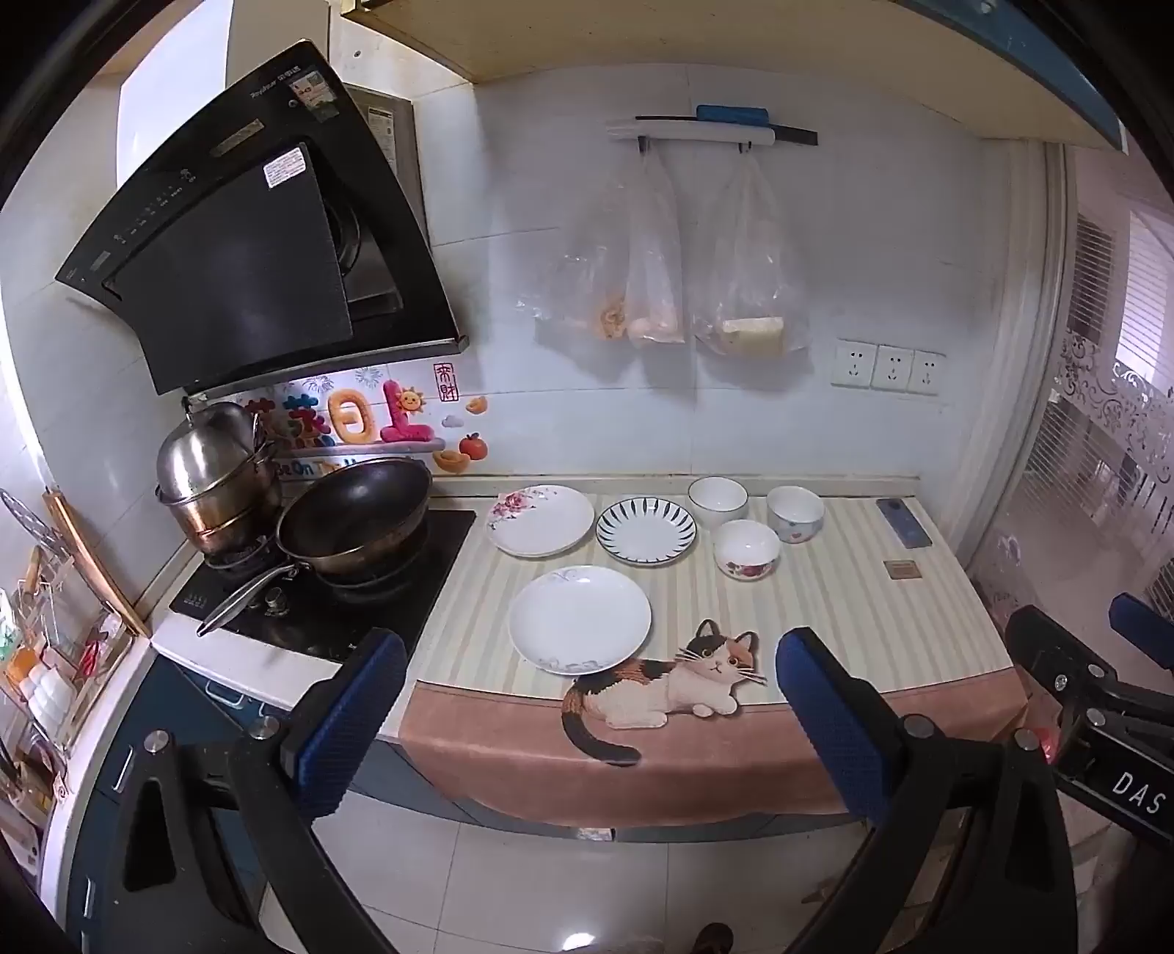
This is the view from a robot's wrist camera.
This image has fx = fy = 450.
### How wide should I open the fingers to get around the flowered plate at [540, 519]?
21.1cm

### How wide should I open the fingers to get around the blue-striped plate at [646, 530]?
18.8cm

### What's the depth to the stove?
74.0cm

### I need the actual distance from the plain white plate at [580, 618] to the wok at [356, 522], not the on-screen one.
47.5cm

### need distance the red-flowered bowl at [748, 549] to the phone at [903, 523]
40.0cm

